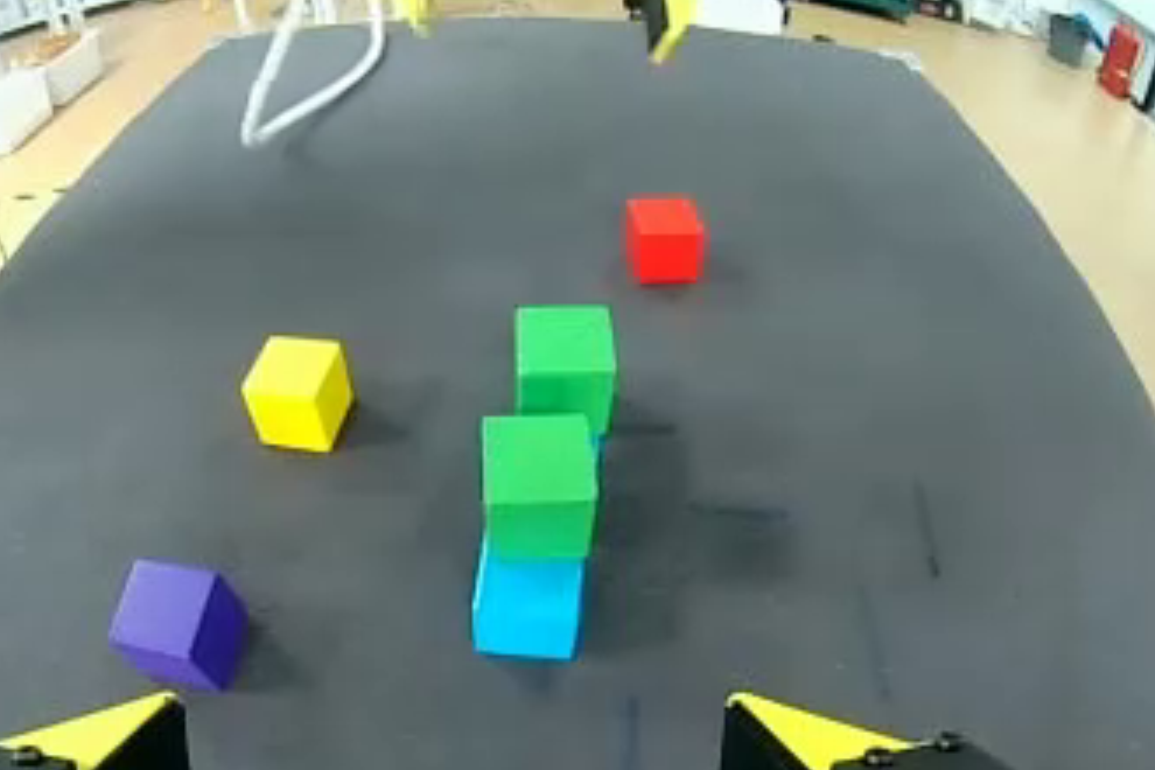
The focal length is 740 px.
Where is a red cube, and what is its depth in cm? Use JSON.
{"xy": [663, 236], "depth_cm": 31.9}
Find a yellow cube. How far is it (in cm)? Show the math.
Location: (299, 383)
Endpoints: (297, 337), (297, 449)
Size in the image = 449 - 337 = 112 px
Real size ≈ 4.3 cm
Distance = focal length × real size / size in the image = 740 × 4.3 / 112 = 28.4 cm
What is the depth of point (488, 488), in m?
0.193
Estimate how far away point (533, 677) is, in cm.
21.9
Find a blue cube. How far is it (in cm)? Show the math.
Location: (523, 596)
Endpoints: (473, 596), (577, 611)
Size in the image = √((577 - 473)² + (611 - 596)²) = 105 px
Real size ≈ 3.0 cm
Distance = focal length × real size / size in the image = 740 × 3.0 / 105 = 21.1 cm
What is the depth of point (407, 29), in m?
0.584
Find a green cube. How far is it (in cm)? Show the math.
Location: (540, 463)
Endpoints: (540, 418), (540, 558)
Size in the image = 558 - 418 = 140 px
Real size ≈ 3.9 cm
Distance = focal length × real size / size in the image = 740 × 3.9 / 140 = 20.6 cm
